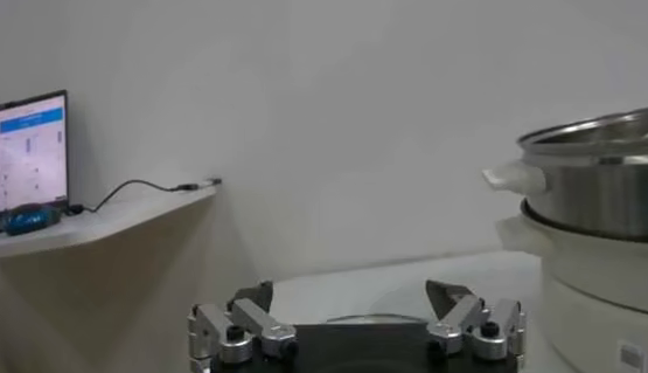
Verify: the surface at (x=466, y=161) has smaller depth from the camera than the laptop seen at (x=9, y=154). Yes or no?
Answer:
yes
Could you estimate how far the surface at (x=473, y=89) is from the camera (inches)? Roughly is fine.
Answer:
About 26 in from the camera.
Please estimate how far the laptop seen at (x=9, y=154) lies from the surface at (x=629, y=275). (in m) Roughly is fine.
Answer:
It's about 1.02 m.
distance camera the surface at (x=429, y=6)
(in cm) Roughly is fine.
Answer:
64 cm or so.
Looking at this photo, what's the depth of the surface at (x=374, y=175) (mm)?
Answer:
That's 712 mm.
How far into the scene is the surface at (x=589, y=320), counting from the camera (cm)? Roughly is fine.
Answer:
31 cm or so.
